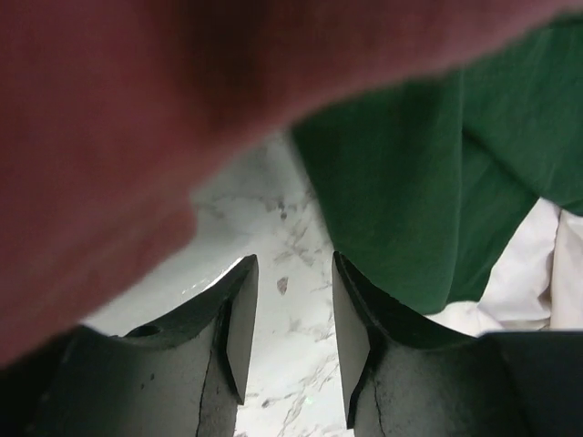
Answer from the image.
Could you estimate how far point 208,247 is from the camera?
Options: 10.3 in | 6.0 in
6.0 in

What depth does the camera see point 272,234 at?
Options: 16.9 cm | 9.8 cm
16.9 cm

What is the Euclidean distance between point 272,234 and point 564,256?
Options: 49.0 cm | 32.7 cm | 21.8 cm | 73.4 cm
32.7 cm

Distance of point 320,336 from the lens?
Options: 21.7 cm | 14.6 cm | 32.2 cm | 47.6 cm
21.7 cm

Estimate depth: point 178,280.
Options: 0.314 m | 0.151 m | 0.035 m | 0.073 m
0.151 m

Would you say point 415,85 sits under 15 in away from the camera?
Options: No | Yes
Yes

